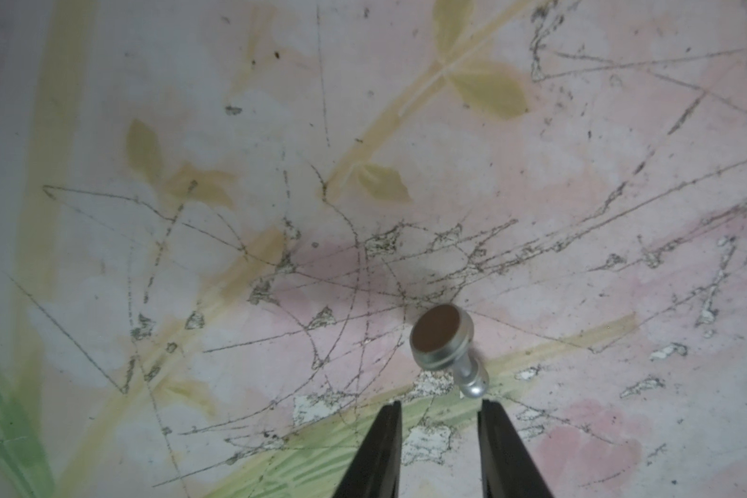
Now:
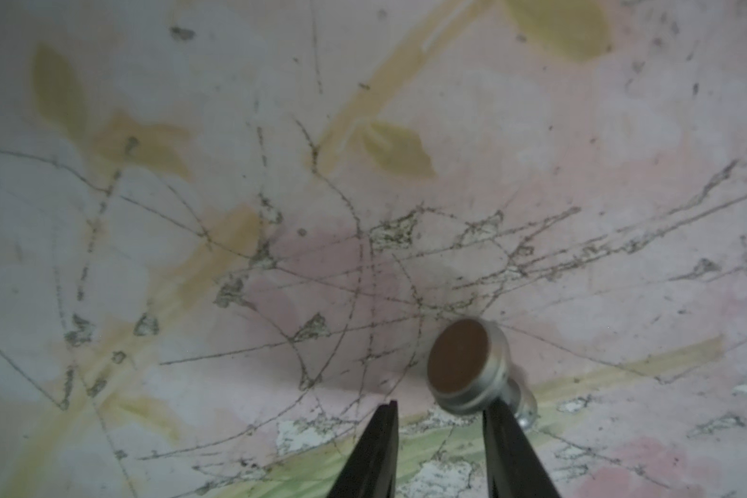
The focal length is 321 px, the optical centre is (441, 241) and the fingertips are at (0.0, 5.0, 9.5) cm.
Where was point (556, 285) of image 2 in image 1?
[505, 277]
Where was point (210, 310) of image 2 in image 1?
[244, 306]
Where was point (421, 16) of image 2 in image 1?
[397, 94]
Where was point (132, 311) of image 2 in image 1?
[185, 309]
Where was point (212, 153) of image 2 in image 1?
[250, 190]
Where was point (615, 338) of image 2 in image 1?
[554, 318]
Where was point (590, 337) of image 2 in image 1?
[535, 318]
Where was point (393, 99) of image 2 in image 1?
[379, 148]
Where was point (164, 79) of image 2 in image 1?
[219, 140]
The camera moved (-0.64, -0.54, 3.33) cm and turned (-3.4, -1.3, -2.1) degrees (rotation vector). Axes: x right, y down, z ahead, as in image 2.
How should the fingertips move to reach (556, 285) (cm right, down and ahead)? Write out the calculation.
Match in image 1: (505, 277)
Lens distortion: small
Without the rotation = (505, 277) rotated by (3.4, 1.3, 2.1) degrees = (511, 260)
Shift in x = 511 - 556 = -45 px
Pixels from centre = 511 - 441 = 70 px
Depth = (focal length * move right - pixels from centre * move ahead) / shift = (321 * (-0.64) - 70 * 3.33) / (-45) = (-205.44 - 233.1) / (-45) = -438.54 / (-45) = 9.7 cm
Right of the camera = (x - centre x) * depth / focal length = (556 - 441) * 9.7 / 321 = 3.5 cm
Down from the camera = (y - centre y) * depth / focal length = (285 - 241) * 9.7 / 321 = 1.3 cm
Offset = (right, down, depth) - fingertips = (3.5, 1.3, 9.7) - (0.0, 5.0, 9.5) = (3.5, -3.7, 0.2) cm
If I closed now, would that point be between the fingertips? no
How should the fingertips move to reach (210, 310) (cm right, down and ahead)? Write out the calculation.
Match in image 1: (244, 306)
Lens distortion: small
Without the rotation = (244, 306) rotated by (3.4, 1.3, 2.1) degrees = (254, 279)
Shift in x = 254 - 210 = 44 px
Pixels from centre = 254 - 441 = -187 px
Depth = (focal length * move right - pixels from centre * move ahead) / shift = (321 * (-0.64) - (-187) * 3.33) / 44 = (-205.44 - (-622.71)) / 44 = 417.27 / 44 = 9.5 cm
Right of the camera ≈ -6.9 cm
Down from the camera ≈ 1.9 cm
Offset = (right, down, depth) - fingertips = (-6.9, 1.9, 9.5) - (0.0, 5.0, 9.5) = (-6.9, -3.1, 0.0) cm
If I closed now, would that point be between the fingertips? no
